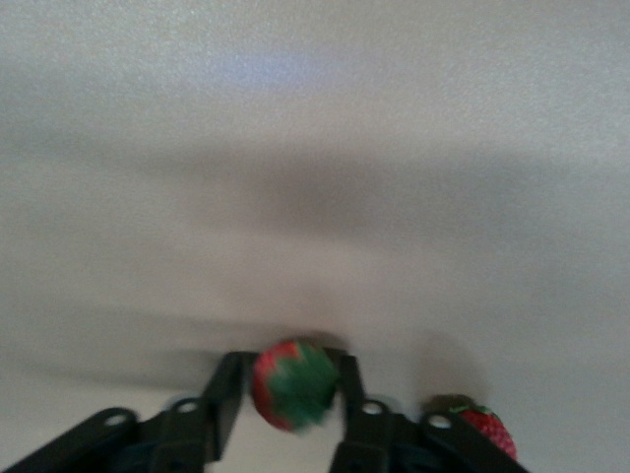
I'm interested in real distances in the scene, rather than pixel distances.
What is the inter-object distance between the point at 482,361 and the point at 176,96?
15.4 cm

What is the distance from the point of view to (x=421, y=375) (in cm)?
16.0

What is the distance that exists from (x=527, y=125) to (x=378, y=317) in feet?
0.284

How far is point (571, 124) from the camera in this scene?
128mm

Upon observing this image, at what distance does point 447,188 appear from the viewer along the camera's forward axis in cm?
13.4

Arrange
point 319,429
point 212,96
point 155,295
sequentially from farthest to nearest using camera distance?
1. point 319,429
2. point 155,295
3. point 212,96

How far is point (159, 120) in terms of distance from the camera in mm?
123

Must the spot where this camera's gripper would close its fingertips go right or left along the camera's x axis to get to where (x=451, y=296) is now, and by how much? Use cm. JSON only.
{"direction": "right", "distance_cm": 6.3}

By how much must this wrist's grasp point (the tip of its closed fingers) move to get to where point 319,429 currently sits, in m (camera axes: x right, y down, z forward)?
(0.012, 0.024, 0.003)

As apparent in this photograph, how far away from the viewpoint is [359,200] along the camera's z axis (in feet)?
0.440

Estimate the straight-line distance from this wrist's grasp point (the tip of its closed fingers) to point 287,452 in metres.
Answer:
0.037

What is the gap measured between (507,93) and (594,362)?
0.121 meters

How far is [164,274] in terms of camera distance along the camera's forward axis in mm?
140

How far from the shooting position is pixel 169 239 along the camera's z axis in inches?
5.35

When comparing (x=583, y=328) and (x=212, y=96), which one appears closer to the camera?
(x=212, y=96)

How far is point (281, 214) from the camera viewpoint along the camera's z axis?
0.135 metres

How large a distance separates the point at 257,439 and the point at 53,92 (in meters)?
0.154

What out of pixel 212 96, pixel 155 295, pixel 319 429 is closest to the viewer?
pixel 212 96

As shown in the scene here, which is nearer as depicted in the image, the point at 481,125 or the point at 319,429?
the point at 481,125

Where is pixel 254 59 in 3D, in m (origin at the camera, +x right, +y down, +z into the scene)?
(-0.020, -0.056, 0.118)

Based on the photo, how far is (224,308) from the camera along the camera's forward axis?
14.5 cm

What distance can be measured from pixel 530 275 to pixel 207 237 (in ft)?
0.403

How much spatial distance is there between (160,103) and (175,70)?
0.011 m

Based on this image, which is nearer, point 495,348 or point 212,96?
point 212,96

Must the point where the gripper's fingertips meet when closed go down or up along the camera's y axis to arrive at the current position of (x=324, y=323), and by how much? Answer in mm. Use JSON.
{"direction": "up", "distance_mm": 26}

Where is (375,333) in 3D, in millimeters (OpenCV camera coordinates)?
(23, 38, 152)

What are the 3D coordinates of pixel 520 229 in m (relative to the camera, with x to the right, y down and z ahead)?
(0.075, -0.003, 0.140)
